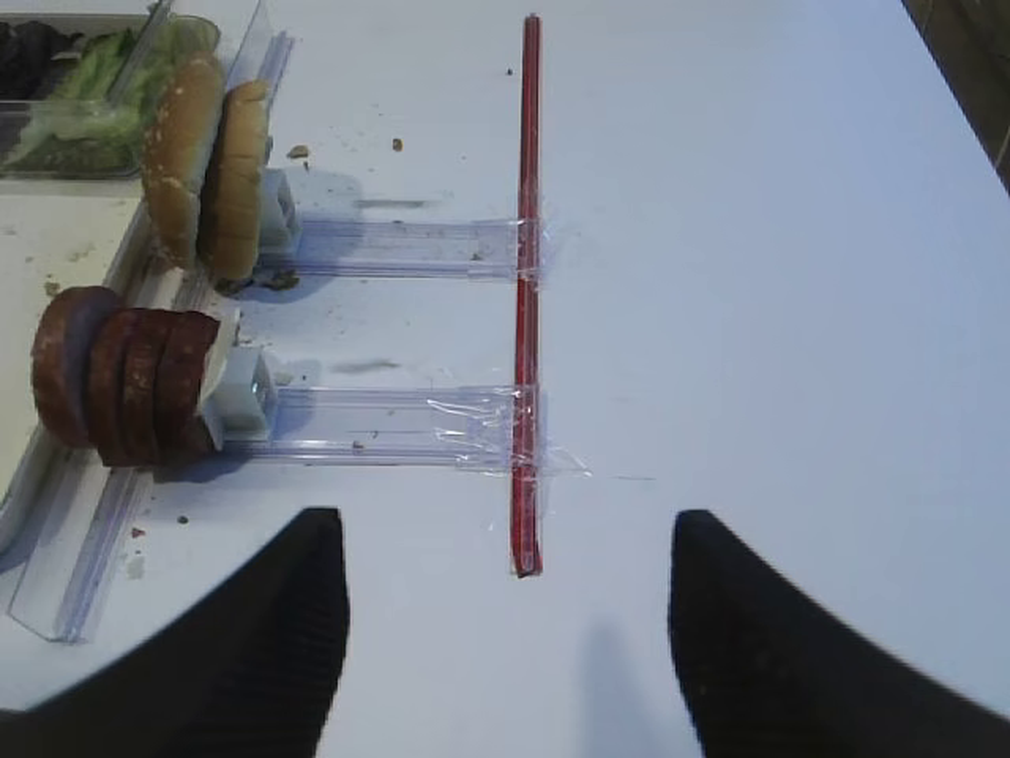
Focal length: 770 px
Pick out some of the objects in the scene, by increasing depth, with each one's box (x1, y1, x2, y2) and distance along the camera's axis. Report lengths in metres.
- brown sausage patty: [87, 310, 144, 466], 0.284 m
- brown sausage patty: [120, 310, 180, 466], 0.289 m
- brown sausage patty: [155, 311, 219, 463], 0.296 m
- red stick: [511, 14, 543, 578], 0.306 m
- hamburger bun: [140, 52, 226, 268], 0.309 m
- white plastic block: [207, 346, 276, 441], 0.309 m
- hamburger bun: [197, 81, 268, 280], 0.335 m
- white plastic block: [259, 169, 301, 254], 0.379 m
- clear plastic rail: [259, 216, 522, 281], 0.405 m
- clear plastic container: [0, 0, 221, 178], 0.410 m
- green lettuce: [3, 19, 215, 175], 0.414 m

